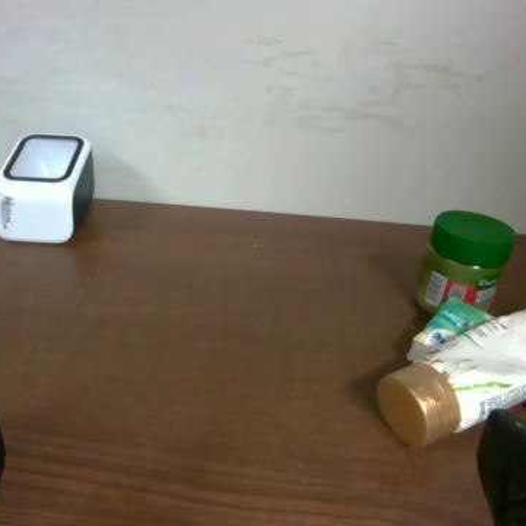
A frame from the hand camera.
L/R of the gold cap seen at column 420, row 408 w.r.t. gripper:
right
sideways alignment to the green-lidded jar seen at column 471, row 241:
7.6 inches right
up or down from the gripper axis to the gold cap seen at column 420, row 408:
down
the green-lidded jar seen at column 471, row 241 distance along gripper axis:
11.6 inches
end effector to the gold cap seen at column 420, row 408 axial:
5.9 inches
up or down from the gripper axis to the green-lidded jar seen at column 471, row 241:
down
